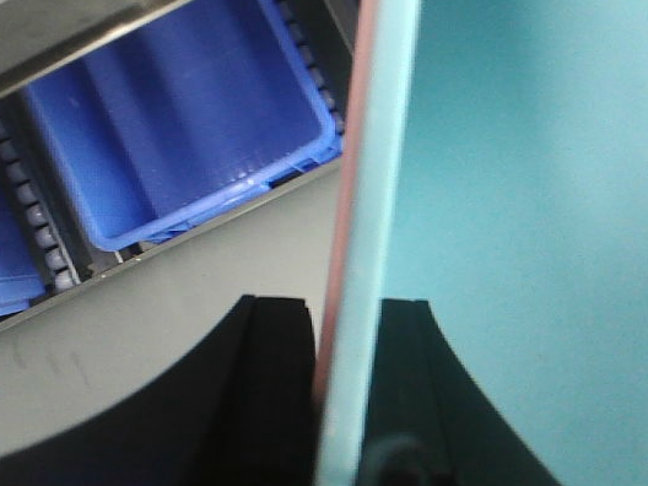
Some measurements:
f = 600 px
(1) how far away is the point at x=5, y=352 from the point at x=167, y=266
A. 21.7 cm B. 15.1 cm C. 45.1 cm D. 31.3 cm
Solution: D.
(2) What is the distance between the camera and the point at x=5, y=352?
A. 61.7 cm B. 102.8 cm
Solution: B.
(3) Pick the nearer of the point at x=506, y=122 and the point at x=140, y=203.
A. the point at x=140, y=203 B. the point at x=506, y=122
Solution: B.
(4) How far away from the viewer does the point at x=167, y=266 sit?
A. 45.6 cm B. 99.3 cm
Solution: B.
(5) what depth is the point at x=431, y=209 at
A. 19.6 cm B. 30.8 cm C. 48.5 cm D. 76.5 cm
Solution: A.
(6) What's the camera depth reading for the point at x=419, y=59?
A. 4.9 cm B. 9.8 cm C. 19.6 cm D. 2.4 cm
Solution: C.
